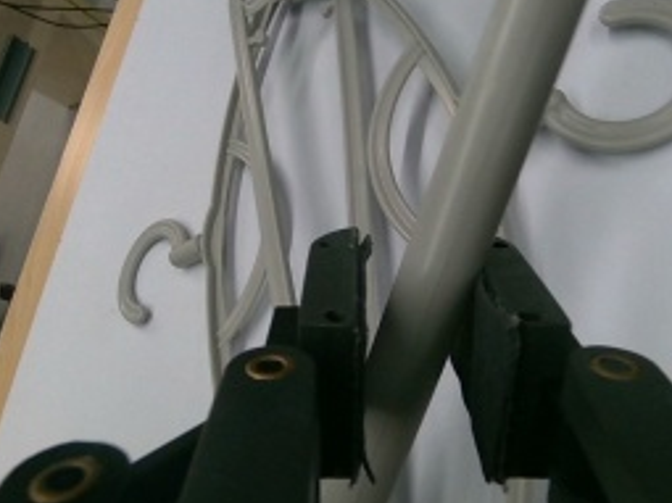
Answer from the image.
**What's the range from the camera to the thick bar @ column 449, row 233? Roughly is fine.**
About 9 centimeters

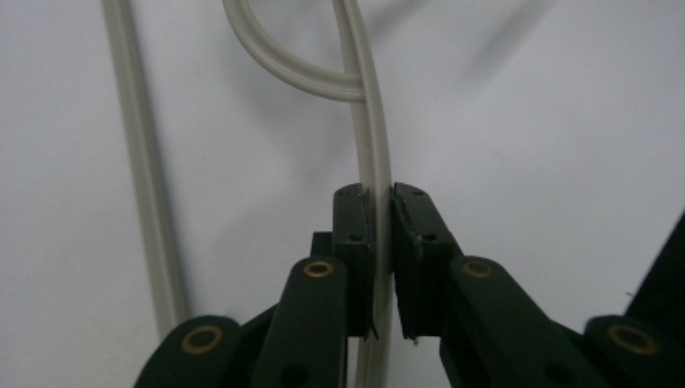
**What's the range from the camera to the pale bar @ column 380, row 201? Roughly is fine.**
About 10 centimeters

